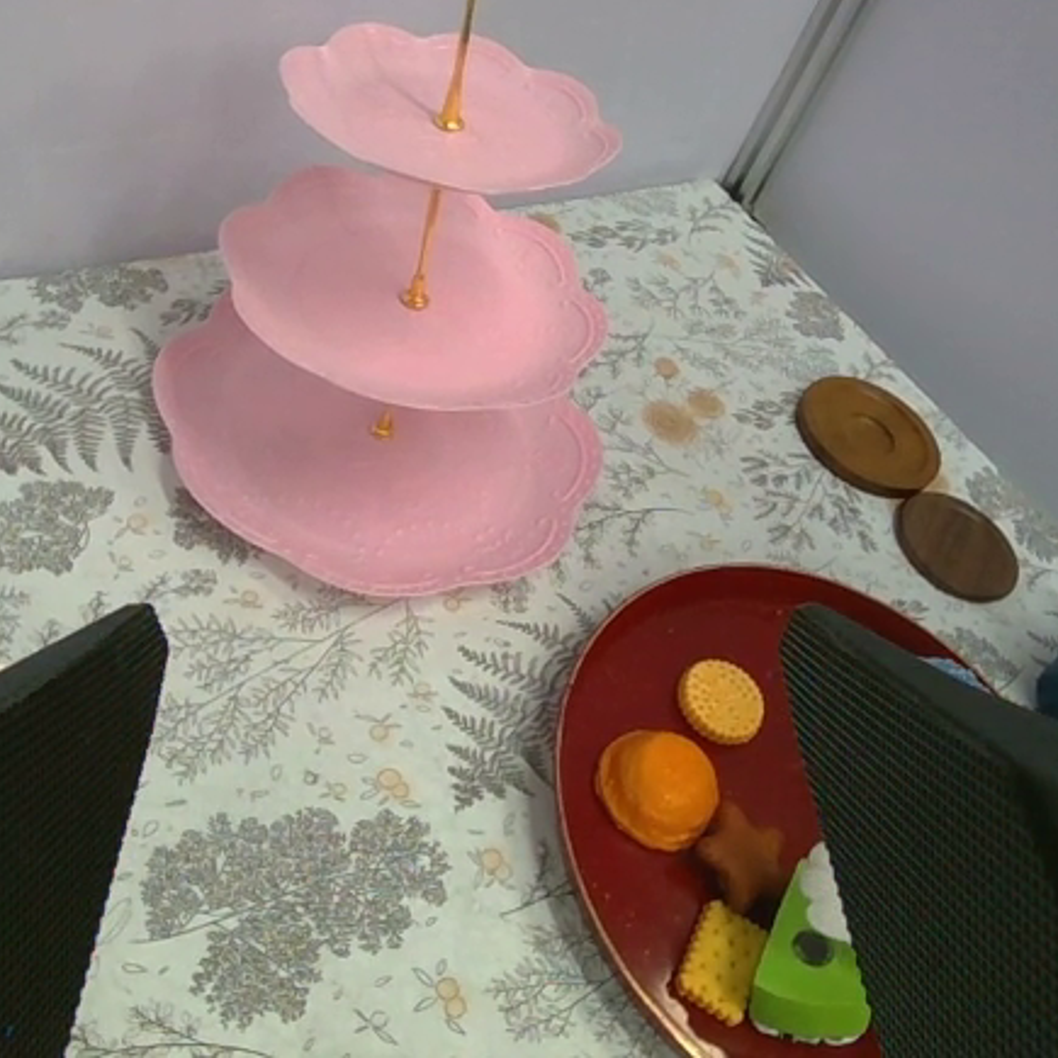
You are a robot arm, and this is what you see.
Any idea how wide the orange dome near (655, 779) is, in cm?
5.8
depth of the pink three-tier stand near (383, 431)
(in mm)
624
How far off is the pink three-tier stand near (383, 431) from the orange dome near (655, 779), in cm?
25.6
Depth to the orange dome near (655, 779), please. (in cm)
50.0
